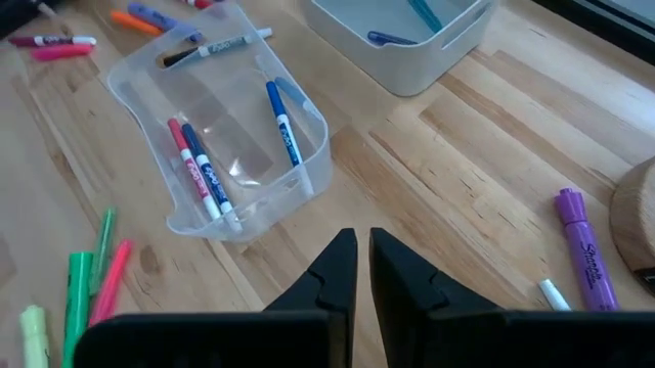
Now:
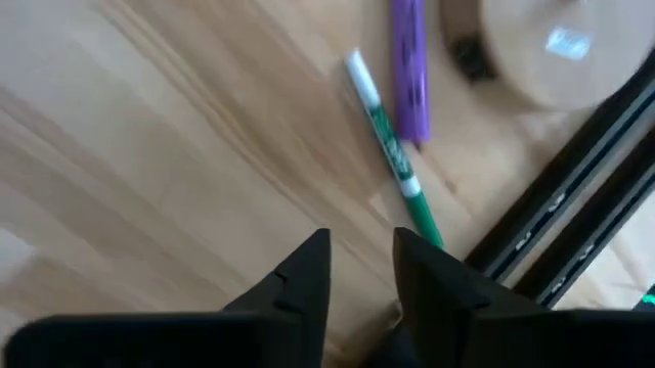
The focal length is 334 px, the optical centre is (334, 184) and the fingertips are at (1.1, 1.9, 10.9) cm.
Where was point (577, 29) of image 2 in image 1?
out of view
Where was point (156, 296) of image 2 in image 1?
out of view
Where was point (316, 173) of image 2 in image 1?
out of view
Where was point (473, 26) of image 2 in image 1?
[652, 261]
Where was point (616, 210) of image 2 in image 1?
out of view
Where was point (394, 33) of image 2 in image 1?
[578, 265]
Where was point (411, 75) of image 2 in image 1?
[600, 296]
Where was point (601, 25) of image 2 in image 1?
out of view
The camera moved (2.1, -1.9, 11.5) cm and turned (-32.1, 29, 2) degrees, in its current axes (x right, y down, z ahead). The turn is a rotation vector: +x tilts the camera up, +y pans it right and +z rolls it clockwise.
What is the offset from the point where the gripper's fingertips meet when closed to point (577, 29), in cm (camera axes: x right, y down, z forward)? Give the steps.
Same point in image 1: out of view, so can't triangulate
Estimated depth ~ 19.4 cm
Right of the camera ~ 14.4 cm
Down from the camera ~ -9.2 cm
From the fingertips = (right, down, depth) - fingertips = (14.4, -9.2, 19.4) - (1.1, 1.9, 10.9) = (13.3, -11.1, 8.5) cm
Is that point where the fingertips would close? no
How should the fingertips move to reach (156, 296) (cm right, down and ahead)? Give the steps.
Same point in image 1: out of view, so can't triangulate
Estimated depth ~ 18.1 cm
Right of the camera ~ -9.8 cm
Down from the camera ~ 6.2 cm
From the fingertips = (right, down, depth) - fingertips = (-9.8, 6.2, 18.1) - (1.1, 1.9, 10.9) = (-10.9, 4.3, 7.2) cm
Is that point where the fingertips would close? no
